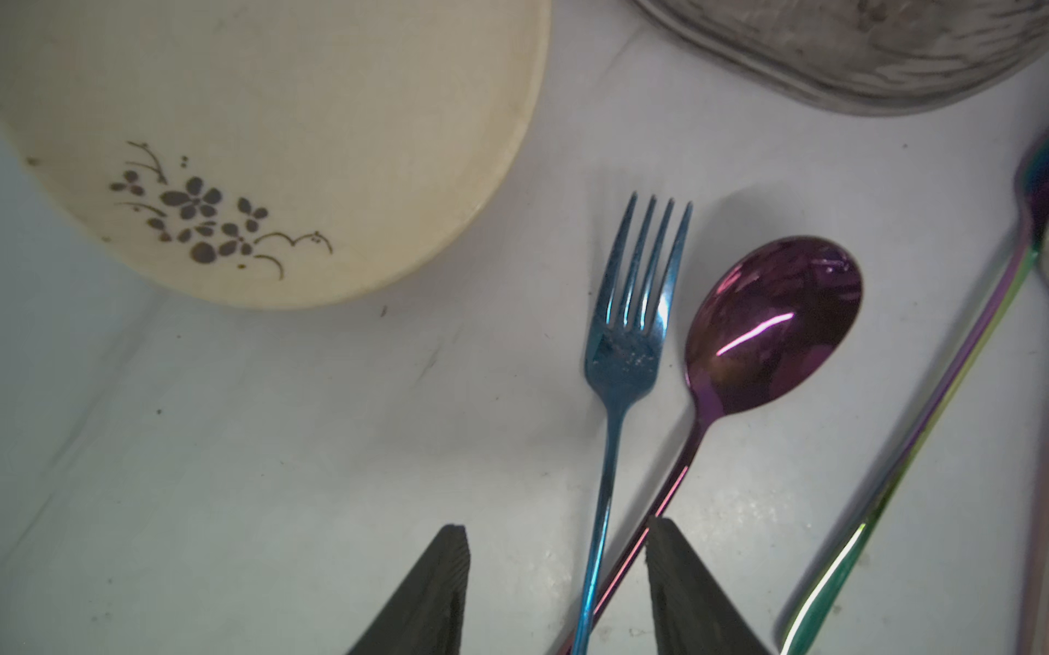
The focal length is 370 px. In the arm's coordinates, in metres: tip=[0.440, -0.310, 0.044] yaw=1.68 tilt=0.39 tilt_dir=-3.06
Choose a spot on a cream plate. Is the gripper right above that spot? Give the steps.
Cream plate: pixel (275, 146)
Going straight down, the gripper lands at: (531, 483)
Offset right in the picture ≈ -0.078 m
Offset up in the picture ≈ 0.101 m
Picture right, in the arm's axes = (cos(yaw), sin(yaw)) = (cos(1.68), sin(1.68)) = (-0.109, 0.994)
Picture up, in the arm's axes = (-sin(yaw), cos(yaw)) = (-0.994, -0.109)
Move = offset right × picture right + offset up × picture up = -0.078 × (-0.109, 0.994) + 0.101 × (-0.994, -0.109) = (-0.092, -0.089) m
Goal = tip + move = (0.440, -0.310) + (-0.092, -0.089) = (0.348, -0.399) m
Length of the move = √((-0.092)² + (-0.089)²) = 0.128 m
Lined up (within 0.02 m)? 0.128 ≥ 0.02, so no
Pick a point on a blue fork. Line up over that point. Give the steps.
Blue fork: pixel (628, 331)
Going straight down, the gripper lands at: (531, 483)
Offset right in the picture ≈ 0.030 m
Offset up in the picture ≈ 0.048 m
Picture right, in the arm's axes = (cos(yaw), sin(yaw)) = (cos(1.68), sin(1.68)) = (-0.109, 0.994)
Picture up, in the arm's axes = (-sin(yaw), cos(yaw)) = (-0.994, -0.109)
Move = offset right × picture right + offset up × picture up = 0.030 × (-0.109, 0.994) + 0.048 × (-0.994, -0.109) = (-0.051, 0.025) m
Goal = tip + move = (0.440, -0.310) + (-0.051, 0.025) = (0.389, -0.285) m
Length of the move = √((-0.051)² + 0.025²) = 0.057 m
Lined up already (within 0.02 m)? 0.057 ≥ 0.02, so no
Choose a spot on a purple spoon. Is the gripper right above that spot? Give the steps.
Purple spoon: pixel (773, 319)
Going straight down, the gripper lands at: (531, 483)
Offset right in the picture ≈ 0.070 m
Offset up in the picture ≈ 0.052 m
Picture right, in the arm's axes = (cos(yaw), sin(yaw)) = (cos(1.68), sin(1.68)) = (-0.109, 0.994)
Picture up, in the arm's axes = (-sin(yaw), cos(yaw)) = (-0.994, -0.109)
Move = offset right × picture right + offset up × picture up = 0.070 × (-0.109, 0.994) + 0.052 × (-0.994, -0.109) = (-0.059, 0.064) m
Goal = tip + move = (0.440, -0.310) + (-0.059, 0.064) = (0.381, -0.246) m
Length of the move = √((-0.059)² + 0.064²) = 0.087 m
Lined up (within 0.02 m)? 0.087 ≥ 0.02, so no
